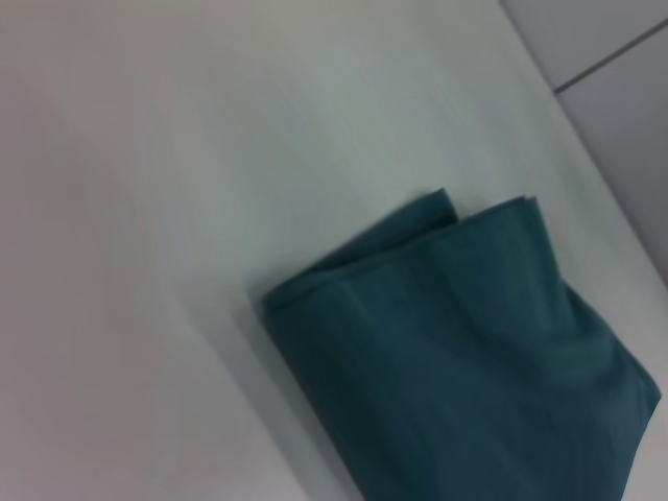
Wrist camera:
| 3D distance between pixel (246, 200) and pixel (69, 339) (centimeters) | 12.2 |
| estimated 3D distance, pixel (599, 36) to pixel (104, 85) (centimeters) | 60.9 |
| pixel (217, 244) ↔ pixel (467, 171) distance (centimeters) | 27.9 |
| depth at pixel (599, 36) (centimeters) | 71.6 |
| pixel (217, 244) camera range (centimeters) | 29.8 |
